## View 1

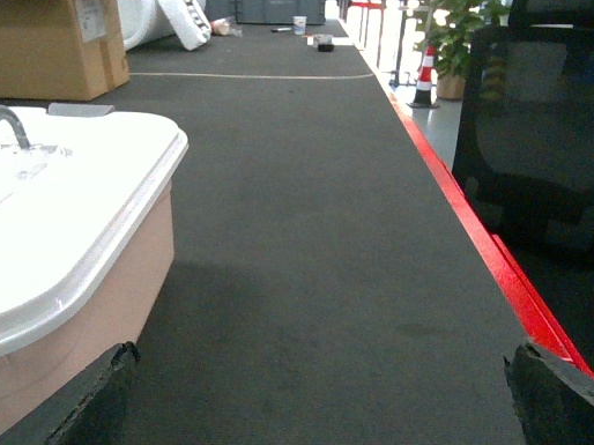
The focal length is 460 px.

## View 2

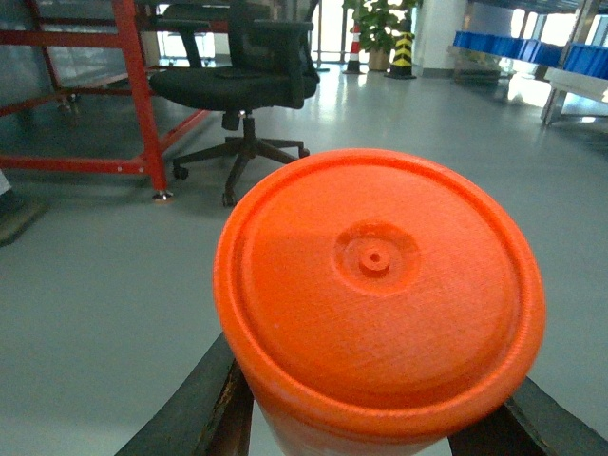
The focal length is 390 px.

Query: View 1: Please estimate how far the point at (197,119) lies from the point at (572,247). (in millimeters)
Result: approximately 999 mm
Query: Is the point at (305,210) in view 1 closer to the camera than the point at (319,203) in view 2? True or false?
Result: false
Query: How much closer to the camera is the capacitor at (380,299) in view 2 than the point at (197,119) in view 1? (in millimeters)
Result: 976 mm
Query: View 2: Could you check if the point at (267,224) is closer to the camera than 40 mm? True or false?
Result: false
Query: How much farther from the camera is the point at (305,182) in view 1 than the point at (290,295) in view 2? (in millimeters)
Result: 684 mm
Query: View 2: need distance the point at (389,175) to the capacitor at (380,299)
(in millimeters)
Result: approximately 22 mm
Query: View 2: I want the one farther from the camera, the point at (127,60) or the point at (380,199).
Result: the point at (127,60)
